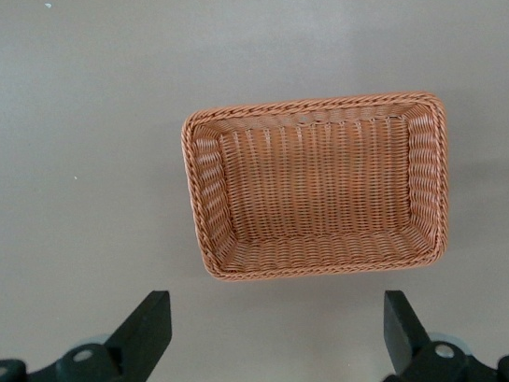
[request] Does a 12cm opening suffice to grasp the brown basket at pixel [318, 106] across its width? Answer yes or no.
[reply] No
[request] Quick one: depth of the brown basket at pixel [318, 106]?
[reply] 45.9cm
[request] Quick question, how long is the brown basket at pixel [318, 106]?
[reply] 34.0cm
